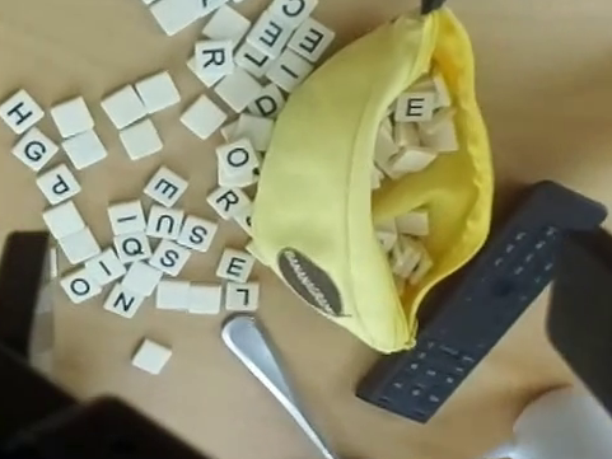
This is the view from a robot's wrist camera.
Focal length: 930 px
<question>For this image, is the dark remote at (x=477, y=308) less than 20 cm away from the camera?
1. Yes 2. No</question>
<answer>2</answer>
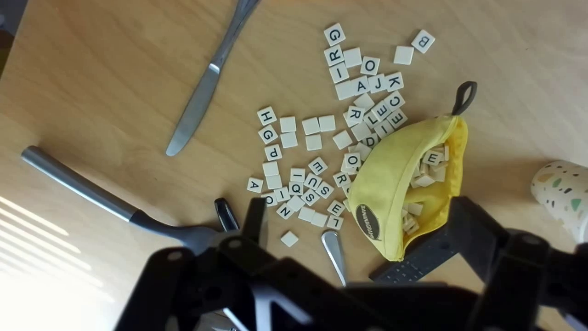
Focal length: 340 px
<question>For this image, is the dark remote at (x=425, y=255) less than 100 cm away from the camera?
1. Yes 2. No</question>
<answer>1</answer>
